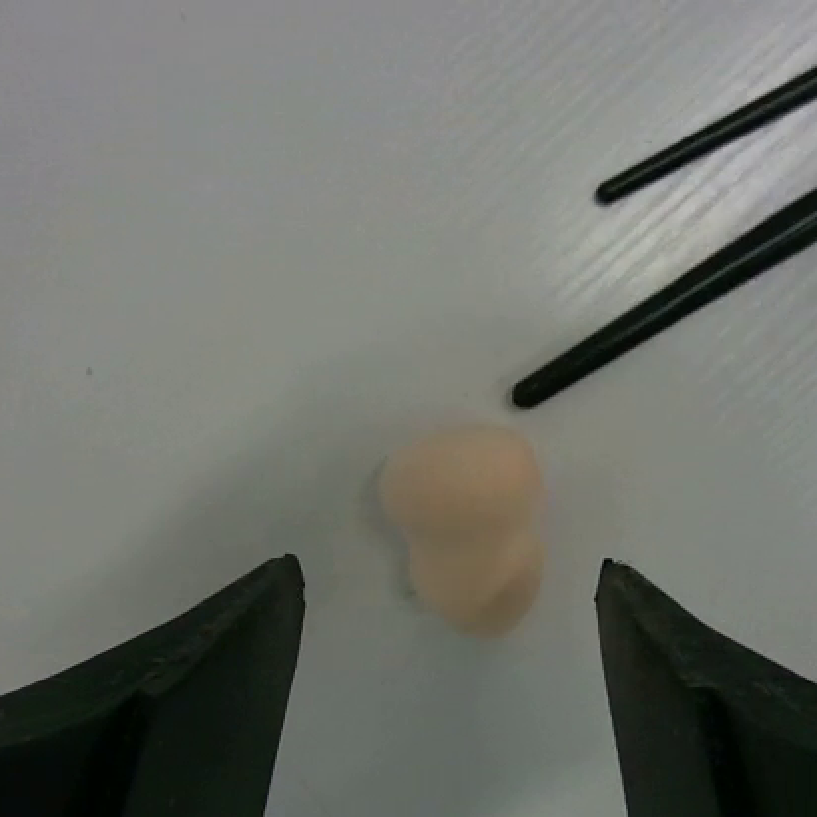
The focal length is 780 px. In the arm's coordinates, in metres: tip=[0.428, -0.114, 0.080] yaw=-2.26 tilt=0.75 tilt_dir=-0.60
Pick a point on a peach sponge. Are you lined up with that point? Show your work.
Peach sponge: at (467, 527)
Going straight down, the gripper lands at: (467, 538)
Offset right in the image ≈ 0.000 m
Offset up in the image ≈ 0.003 m
Image right, in the arm's axes = (cos(yaw), sin(yaw)) = (cos(-2.26), sin(-2.26)) = (-0.636, -0.772)
Image up, in the arm's axes = (-sin(yaw), cos(yaw)) = (0.772, -0.636)
Move = offset right × image right + offset up × image up = 0.000 × (-0.636, -0.772) + 0.003 × (0.772, -0.636) = (0.002, -0.002) m
New position = tip + move = (0.428, -0.114) + (0.002, -0.002) = (0.430, -0.116) m
Length of the move = √(0.002² + (-0.002)²) = 0.003 m
Lined up (within 0.02 m)? 0.003 < 0.02, so yes
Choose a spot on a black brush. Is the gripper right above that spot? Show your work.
Black brush: at (776, 228)
Going straight down, the gripper lands at: (467, 538)
Offset right in the image ≈ 0.077 m
Offset up in the image ≈ 0.074 m
Image right, in the arm's axes = (cos(yaw), sin(yaw)) = (cos(-2.26), sin(-2.26)) = (-0.636, -0.772)
Image up, in the arm's axes = (-sin(yaw), cos(yaw)) = (0.772, -0.636)
Move = offset right × image right + offset up × image up = 0.077 × (-0.636, -0.772) + 0.074 × (0.772, -0.636) = (0.008, -0.107) m
New position = tip + move = (0.428, -0.114) + (0.008, -0.107) = (0.436, -0.221) m
Length of the move = √(0.008² + (-0.107)²) = 0.107 m
Lined up (within 0.02 m)? 0.107 ≥ 0.02, so no
